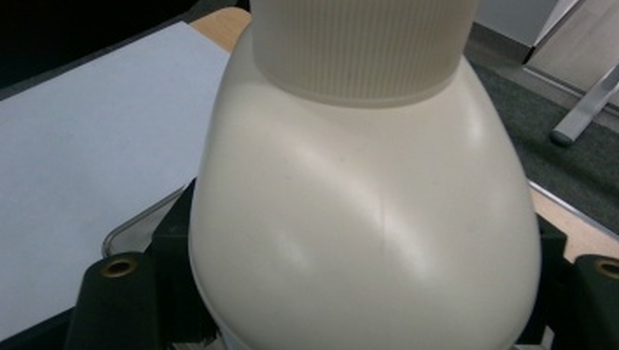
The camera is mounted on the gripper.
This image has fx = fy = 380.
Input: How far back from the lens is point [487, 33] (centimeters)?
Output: 148.6 cm.
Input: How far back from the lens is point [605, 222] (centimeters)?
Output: 105.4 cm.
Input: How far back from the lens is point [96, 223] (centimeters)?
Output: 28.2 cm.
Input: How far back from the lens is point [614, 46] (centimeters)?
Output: 153.7 cm.
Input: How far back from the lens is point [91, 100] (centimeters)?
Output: 36.1 cm.
